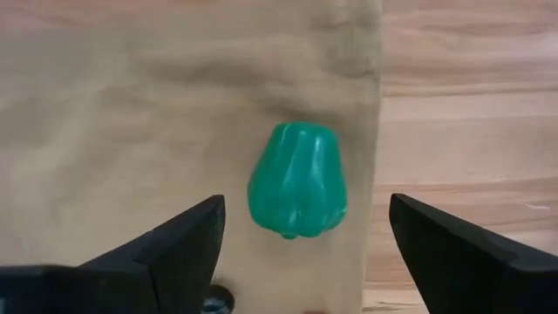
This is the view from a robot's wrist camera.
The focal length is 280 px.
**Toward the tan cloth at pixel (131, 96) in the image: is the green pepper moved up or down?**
Up.

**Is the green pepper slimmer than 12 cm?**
Yes.

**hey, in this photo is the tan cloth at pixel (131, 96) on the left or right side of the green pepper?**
Left.

